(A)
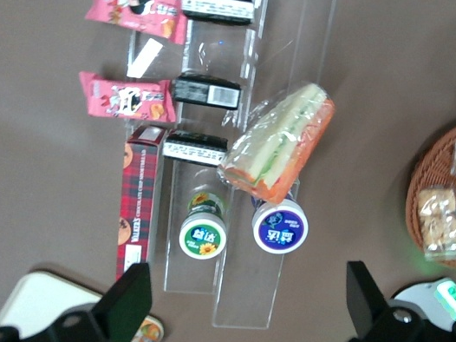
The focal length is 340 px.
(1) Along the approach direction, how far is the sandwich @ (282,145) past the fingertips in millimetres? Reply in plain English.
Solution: 155 millimeters more.
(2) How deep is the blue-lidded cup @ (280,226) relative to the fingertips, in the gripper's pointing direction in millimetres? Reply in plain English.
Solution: Approx. 169 millimeters.
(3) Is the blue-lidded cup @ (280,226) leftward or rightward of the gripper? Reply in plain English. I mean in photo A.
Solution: The blue-lidded cup @ (280,226)? right.
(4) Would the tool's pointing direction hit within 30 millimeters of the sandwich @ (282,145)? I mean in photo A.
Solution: no
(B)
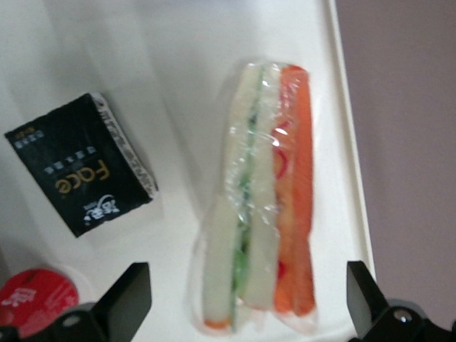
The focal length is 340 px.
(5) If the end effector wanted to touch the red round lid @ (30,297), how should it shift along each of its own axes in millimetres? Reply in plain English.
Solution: That's 140 millimeters to the left, 43 millimeters down and 43 millimeters forward.
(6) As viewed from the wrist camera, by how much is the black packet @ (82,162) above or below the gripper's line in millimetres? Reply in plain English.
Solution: Jog 41 millimeters up.
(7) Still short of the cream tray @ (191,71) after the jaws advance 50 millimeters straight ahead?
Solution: yes
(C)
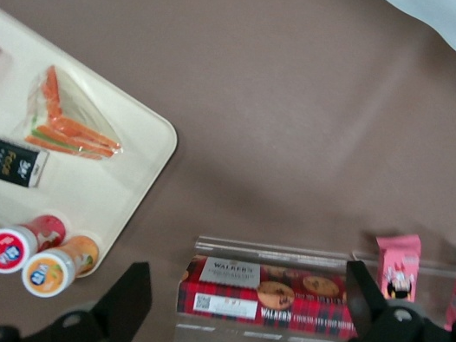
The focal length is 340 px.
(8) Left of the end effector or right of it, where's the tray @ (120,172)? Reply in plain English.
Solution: Hmm, left.
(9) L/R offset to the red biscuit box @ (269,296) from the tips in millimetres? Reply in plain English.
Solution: For the red biscuit box @ (269,296): 4 millimeters to the right.
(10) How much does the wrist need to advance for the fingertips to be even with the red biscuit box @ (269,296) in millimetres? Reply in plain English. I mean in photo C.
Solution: That'd be 216 millimeters.
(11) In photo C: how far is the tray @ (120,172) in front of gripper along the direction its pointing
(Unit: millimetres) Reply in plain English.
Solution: The tray @ (120,172) is 330 millimeters ahead.
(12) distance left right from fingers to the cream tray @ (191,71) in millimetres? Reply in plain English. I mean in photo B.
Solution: 43 millimeters to the left, approximately.
